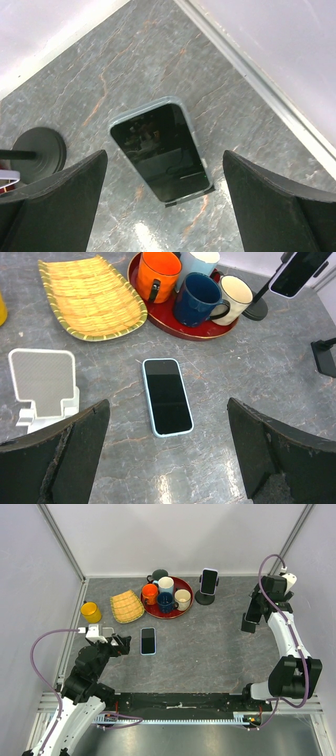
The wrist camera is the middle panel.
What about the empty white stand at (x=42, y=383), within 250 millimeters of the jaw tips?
yep

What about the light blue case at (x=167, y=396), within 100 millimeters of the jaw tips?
nope

